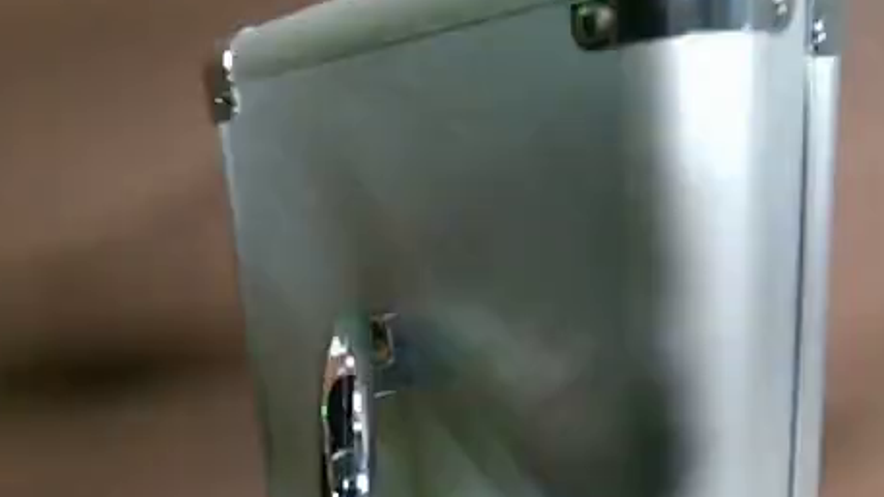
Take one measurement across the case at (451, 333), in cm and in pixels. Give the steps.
True size: about 13.7 cm
Edges: (248, 340), (822, 321)
Size in the image = sqrt((822 - 248)^2 + (340 - 321)^2) = 574 px
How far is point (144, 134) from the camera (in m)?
0.350
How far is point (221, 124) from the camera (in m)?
0.190
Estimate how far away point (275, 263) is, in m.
0.190
